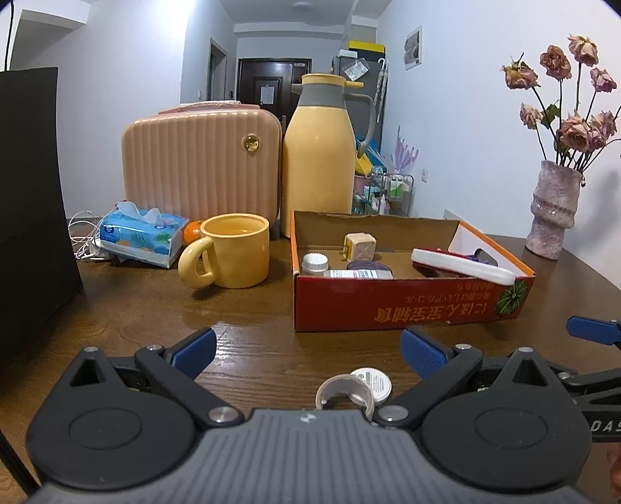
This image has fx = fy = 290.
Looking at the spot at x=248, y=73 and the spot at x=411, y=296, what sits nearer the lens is the spot at x=411, y=296.
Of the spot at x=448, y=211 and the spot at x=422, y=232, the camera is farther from the spot at x=448, y=211.
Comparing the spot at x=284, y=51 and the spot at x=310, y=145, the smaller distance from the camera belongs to the spot at x=310, y=145.
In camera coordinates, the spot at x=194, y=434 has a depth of 5 centimeters.
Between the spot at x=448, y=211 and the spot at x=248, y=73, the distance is 401 centimeters.
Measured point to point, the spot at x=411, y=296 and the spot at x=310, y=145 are 31 centimeters apart.
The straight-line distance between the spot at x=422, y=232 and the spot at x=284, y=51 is 460 centimeters.
